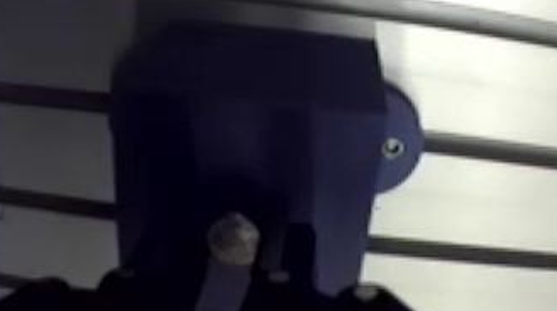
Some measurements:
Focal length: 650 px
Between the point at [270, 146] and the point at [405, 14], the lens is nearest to the point at [270, 146].
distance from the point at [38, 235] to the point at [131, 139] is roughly 134 millimeters
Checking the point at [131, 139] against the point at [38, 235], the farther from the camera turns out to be the point at [38, 235].
